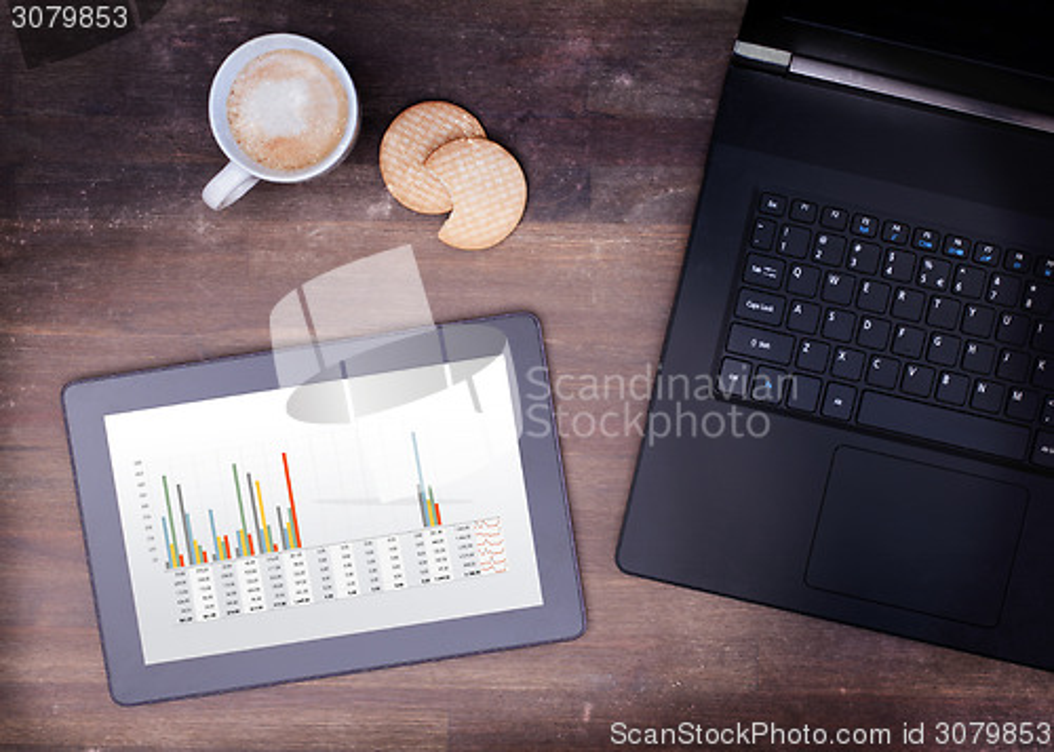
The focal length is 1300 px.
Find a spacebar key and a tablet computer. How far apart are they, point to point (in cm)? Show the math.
Spacebar key: pixel (943, 426), depth ≈ 68.2 cm
Tablet computer: pixel (325, 508), depth ≈ 70.5 cm
Difference across the image ≈ 33.0 cm
Depth difference = 70.5 - 68.2 = 2.3 cm
Straight-line distance = sqrt(difference across the image^2 + depth difference^2) = sqrt(33.0^2 + 2.3^2) = 33.1 cm
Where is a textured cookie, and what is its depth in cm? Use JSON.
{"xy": [479, 192], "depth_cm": 69.4}
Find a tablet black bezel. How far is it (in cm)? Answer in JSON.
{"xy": [338, 647], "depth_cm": 70.7}
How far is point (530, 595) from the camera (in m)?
0.705
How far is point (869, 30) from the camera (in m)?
0.658
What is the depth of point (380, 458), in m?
0.705
